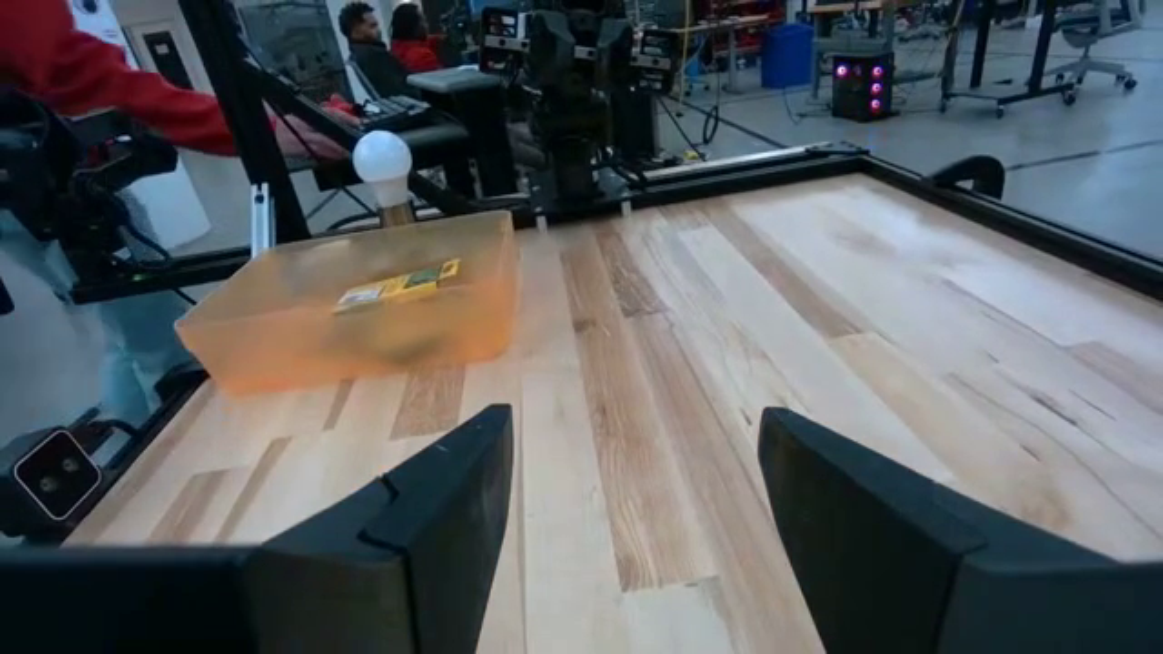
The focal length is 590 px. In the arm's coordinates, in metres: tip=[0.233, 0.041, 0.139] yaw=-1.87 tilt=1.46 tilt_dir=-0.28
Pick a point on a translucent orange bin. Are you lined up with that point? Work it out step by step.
Translucent orange bin: pixel (309, 346)
Going straight down, the gripper lands: below the image
Error right in the image ~ -0.240 m
Error up in the image ~ 0.307 m
Image right, in the arm's axes = (cos(yaw), sin(yaw)) = (cos(-1.87), sin(-1.87)) = (-0.295, -0.956)
Image up, in the arm's axes = (-sin(yaw), cos(yaw)) = (0.956, -0.295)
Move = error right * image right + error up * image up = -0.240 * (-0.295, -0.956) + 0.307 * (0.956, -0.295) = (0.364, 0.139) m
Goal = tip + move = (0.233, 0.041) + (0.364, 0.139) = (0.597, 0.180) m
Length of the move = sqrt(0.364**2 + 0.139**2) = 0.390 m
Lined up (within 0.02 m)? 0.390 >= 0.02, so no
